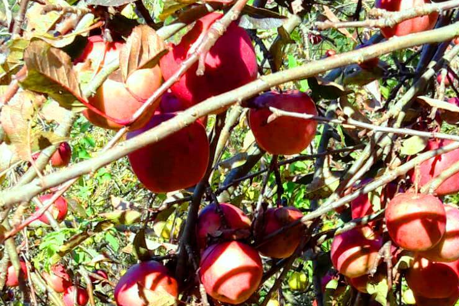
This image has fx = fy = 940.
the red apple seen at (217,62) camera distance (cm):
74.1
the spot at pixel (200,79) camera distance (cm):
73.9
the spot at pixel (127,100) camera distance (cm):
70.8
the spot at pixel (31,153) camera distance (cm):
64.2
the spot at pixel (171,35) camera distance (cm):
72.5
